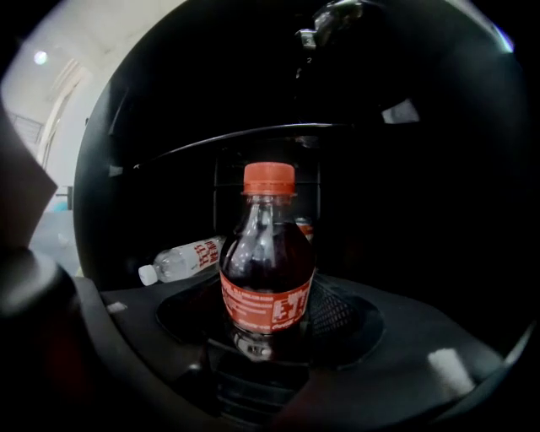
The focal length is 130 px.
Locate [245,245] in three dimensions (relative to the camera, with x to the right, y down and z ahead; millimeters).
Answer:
(-12, 17, 64)

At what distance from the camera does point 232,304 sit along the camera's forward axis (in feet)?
0.211

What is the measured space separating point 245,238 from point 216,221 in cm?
31.9

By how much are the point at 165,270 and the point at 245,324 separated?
192 millimetres

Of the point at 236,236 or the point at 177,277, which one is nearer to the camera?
the point at 236,236

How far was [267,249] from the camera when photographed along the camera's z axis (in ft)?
0.199

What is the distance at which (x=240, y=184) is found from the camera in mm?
338

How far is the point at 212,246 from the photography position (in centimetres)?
26.8

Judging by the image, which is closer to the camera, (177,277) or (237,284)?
(237,284)

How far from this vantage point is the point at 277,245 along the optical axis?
0.201 ft

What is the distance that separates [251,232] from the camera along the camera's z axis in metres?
0.064

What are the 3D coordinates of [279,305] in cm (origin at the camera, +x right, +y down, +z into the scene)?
(0.6, 5.0, 5.9)

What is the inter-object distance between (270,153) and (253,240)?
0.304 m

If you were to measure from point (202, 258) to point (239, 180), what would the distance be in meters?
0.214

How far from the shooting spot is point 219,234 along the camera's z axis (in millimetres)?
347

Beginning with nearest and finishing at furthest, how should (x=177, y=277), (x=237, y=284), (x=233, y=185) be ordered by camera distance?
(x=237, y=284) → (x=177, y=277) → (x=233, y=185)

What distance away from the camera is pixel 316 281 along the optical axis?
0.073m

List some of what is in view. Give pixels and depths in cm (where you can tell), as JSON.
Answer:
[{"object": "soda bottle", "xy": [269, 261], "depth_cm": 5.9}, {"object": "clear water bottle", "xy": [182, 259]}]
